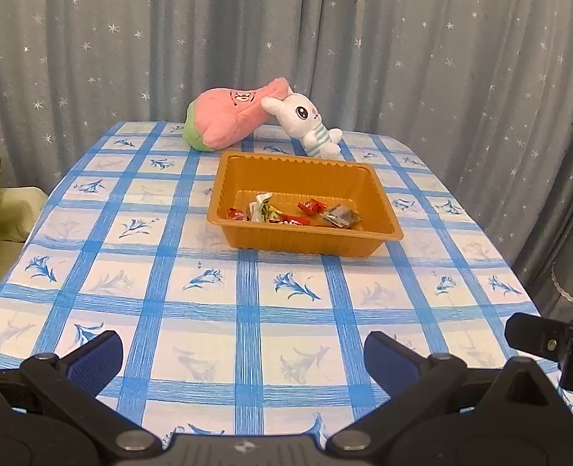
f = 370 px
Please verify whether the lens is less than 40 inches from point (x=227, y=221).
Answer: Yes.
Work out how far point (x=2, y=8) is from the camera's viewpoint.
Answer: ~26.7 inches.
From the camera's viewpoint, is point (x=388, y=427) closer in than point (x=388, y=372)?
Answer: Yes.
